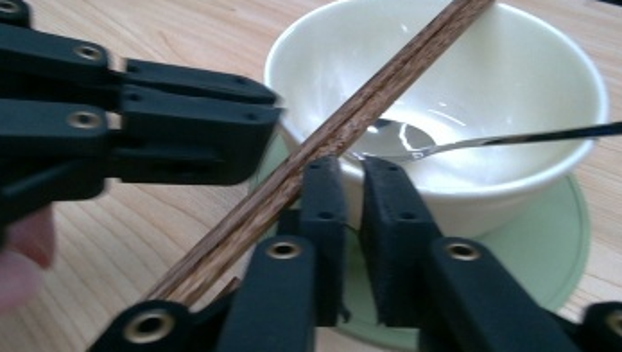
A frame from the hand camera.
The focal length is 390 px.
### Tell me how far into the scene the surface at (561, 99) sits, measured from the camera.
a: 149 millimeters b: 214 millimeters
a

### Check which of the surface at (167, 255) and the surface at (287, 8) is farther from the camera.
a: the surface at (167, 255) b: the surface at (287, 8)
b

### depth of the surface at (513, 228)
a: 172 millimeters b: 312 millimeters
a

### How far is the surface at (357, 4) from me, looking through this camera?
a: 182 millimeters b: 325 millimeters
a

